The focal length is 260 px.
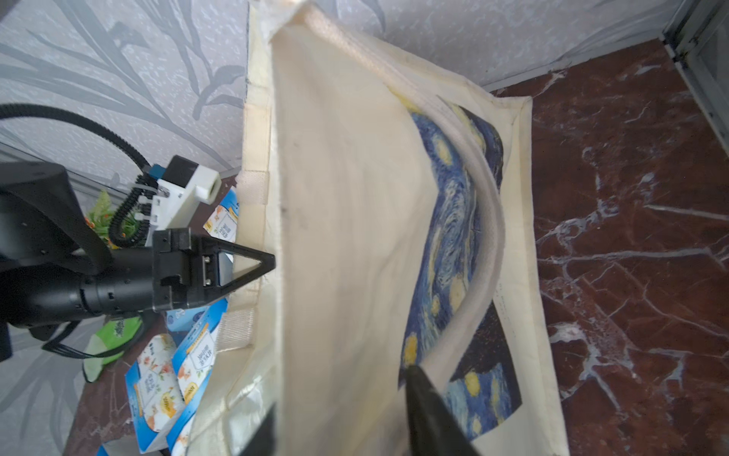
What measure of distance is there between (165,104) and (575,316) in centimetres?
69.7

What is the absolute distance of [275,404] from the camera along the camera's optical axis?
0.225ft

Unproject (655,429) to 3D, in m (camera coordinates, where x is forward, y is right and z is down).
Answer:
(0.232, 0.272, 0.169)

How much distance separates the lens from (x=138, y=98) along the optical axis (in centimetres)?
46.4

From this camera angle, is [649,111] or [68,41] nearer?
[649,111]

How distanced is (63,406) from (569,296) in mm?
1047

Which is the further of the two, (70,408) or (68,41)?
(70,408)

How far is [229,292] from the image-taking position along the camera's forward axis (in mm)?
258

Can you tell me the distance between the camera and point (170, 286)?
223mm

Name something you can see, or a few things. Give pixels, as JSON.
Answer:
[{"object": "rope handle", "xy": [485, 220]}]

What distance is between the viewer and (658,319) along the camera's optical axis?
0.253 metres

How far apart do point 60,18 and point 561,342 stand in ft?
2.422

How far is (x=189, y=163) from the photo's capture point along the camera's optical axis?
11.09 inches

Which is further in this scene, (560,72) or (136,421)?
(136,421)

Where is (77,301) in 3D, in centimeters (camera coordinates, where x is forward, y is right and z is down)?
(21.9, -24.0, 5.8)

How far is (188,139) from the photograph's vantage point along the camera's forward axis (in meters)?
0.557

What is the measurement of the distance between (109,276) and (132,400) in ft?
1.048

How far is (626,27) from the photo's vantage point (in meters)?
0.352
